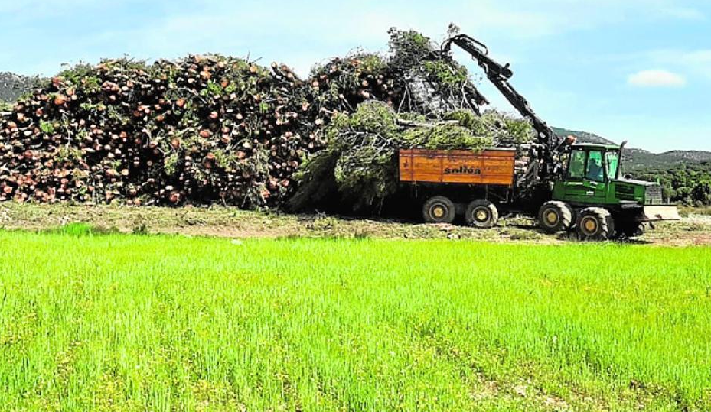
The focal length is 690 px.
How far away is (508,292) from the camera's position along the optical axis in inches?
272

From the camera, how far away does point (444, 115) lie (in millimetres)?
17911

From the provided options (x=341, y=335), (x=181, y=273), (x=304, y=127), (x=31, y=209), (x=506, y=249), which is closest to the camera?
(x=341, y=335)

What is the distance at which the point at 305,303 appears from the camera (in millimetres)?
5945

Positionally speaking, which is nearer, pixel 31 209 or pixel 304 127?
pixel 31 209

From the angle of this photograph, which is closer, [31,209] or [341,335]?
[341,335]

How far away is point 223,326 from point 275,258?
357cm

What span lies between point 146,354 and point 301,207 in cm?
1364

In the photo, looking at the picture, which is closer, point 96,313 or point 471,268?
point 96,313

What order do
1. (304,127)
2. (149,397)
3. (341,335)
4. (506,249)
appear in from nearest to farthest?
1. (149,397)
2. (341,335)
3. (506,249)
4. (304,127)

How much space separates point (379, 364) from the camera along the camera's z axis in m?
4.51

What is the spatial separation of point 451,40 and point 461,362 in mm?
15258

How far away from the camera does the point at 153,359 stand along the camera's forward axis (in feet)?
14.4

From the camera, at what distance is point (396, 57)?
754 inches

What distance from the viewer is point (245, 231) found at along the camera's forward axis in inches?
553

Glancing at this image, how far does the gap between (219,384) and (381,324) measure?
173 cm

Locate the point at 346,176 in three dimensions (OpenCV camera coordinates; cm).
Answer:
(-22, -71, 1616)

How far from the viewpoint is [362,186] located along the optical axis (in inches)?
658

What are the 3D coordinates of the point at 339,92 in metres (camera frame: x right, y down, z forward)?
(-0.45, -3.19, 19.23)

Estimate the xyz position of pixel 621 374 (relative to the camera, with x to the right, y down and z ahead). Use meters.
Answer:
(1.74, 1.11, 4.58)

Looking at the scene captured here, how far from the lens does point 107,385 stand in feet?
12.9

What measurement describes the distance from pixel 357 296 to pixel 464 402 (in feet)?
8.05

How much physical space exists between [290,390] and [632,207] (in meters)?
12.2
